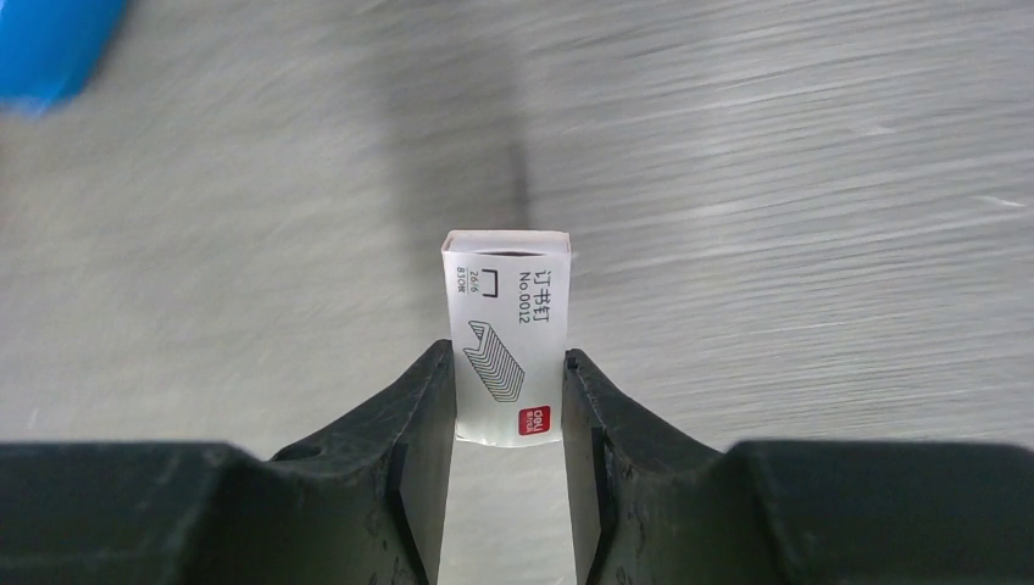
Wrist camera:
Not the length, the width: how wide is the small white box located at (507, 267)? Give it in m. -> Just about 0.028 m.
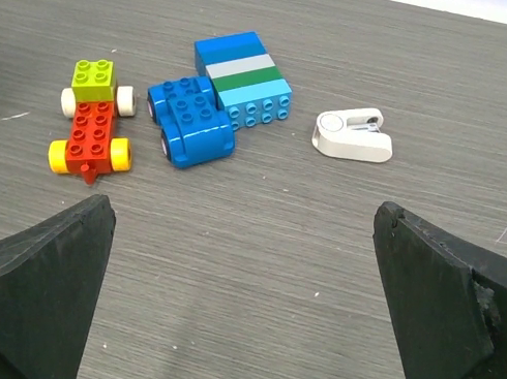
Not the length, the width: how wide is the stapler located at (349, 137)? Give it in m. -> Just about 0.044 m.
